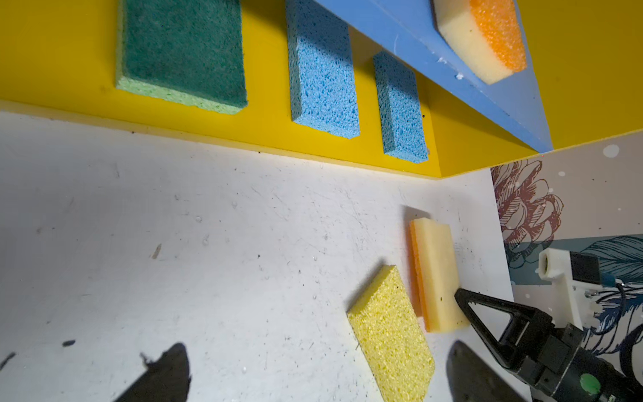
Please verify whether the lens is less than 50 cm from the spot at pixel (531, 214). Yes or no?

No

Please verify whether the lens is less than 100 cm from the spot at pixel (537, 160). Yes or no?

Yes

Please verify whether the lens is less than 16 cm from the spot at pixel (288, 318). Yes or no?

No

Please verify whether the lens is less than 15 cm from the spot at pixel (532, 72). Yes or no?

No

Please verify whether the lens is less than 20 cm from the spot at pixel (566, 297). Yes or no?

No

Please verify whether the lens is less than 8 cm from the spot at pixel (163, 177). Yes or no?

No

